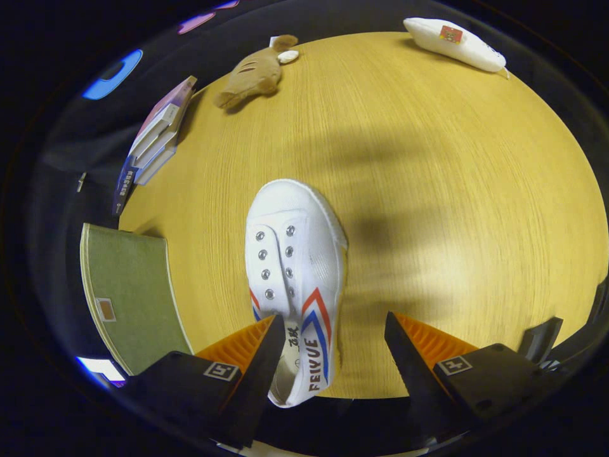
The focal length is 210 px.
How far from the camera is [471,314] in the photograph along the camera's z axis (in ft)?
0.412

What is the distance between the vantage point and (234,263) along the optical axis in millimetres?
247

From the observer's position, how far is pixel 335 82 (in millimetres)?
228

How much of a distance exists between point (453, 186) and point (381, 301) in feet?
0.454

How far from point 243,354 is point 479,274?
0.192 m

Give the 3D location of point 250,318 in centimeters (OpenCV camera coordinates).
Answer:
(-7.0, 12.4, 22.8)

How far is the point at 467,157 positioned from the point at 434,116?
2.71 inches

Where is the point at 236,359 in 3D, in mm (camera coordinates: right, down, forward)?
(-38, 76, 83)

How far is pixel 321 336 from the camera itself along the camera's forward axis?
143mm

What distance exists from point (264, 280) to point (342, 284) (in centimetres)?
6.5

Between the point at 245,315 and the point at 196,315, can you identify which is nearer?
the point at 245,315

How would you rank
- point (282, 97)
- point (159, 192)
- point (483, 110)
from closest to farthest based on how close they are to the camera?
point (483, 110) → point (282, 97) → point (159, 192)

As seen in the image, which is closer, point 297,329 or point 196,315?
point 297,329

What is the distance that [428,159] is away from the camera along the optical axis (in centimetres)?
16.5

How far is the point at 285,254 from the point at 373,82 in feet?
0.906

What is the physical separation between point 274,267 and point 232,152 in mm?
224

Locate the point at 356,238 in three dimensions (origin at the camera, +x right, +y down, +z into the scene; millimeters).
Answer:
(47, 11, 185)

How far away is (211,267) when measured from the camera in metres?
0.265

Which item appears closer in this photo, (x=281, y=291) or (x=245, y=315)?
(x=281, y=291)

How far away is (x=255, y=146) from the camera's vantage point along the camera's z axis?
264mm

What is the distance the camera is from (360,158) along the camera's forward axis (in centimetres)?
19.5

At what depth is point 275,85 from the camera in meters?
0.262

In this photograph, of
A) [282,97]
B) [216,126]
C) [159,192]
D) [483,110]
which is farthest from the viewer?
[159,192]
